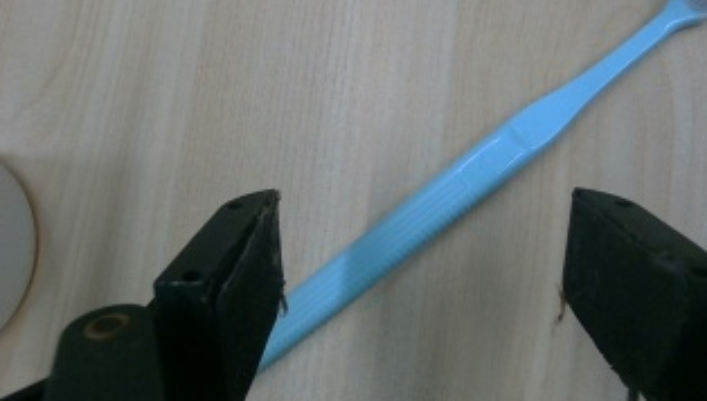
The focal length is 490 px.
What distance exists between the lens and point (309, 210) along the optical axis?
145 mm

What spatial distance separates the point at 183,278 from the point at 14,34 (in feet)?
0.520

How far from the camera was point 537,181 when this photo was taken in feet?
0.427

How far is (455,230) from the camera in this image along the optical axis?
0.134 metres

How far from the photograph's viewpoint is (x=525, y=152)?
0.418 feet

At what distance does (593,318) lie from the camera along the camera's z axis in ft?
0.280

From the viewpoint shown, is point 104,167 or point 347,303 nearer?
point 347,303

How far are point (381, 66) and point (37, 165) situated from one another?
0.120 metres

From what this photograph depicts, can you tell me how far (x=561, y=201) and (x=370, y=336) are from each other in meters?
0.064

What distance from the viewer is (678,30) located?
0.124 meters

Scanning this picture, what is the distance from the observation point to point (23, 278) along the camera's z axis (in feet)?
0.533

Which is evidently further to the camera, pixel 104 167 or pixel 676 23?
pixel 104 167

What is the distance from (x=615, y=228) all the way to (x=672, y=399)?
0.026 m

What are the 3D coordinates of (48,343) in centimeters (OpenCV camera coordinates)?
(-9.6, 4.5, 16.2)

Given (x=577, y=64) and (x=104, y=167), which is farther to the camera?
(x=104, y=167)

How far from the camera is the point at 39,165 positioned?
6.66 inches

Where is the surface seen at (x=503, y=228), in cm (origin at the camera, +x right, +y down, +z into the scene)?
(4.1, 0.8, 13.1)

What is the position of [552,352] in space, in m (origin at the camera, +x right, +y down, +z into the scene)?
(0.052, 0.040, 0.126)

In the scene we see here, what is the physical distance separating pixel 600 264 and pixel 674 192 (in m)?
0.058

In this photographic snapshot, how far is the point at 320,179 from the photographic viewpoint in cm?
14.5

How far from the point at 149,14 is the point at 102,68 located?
0.024m
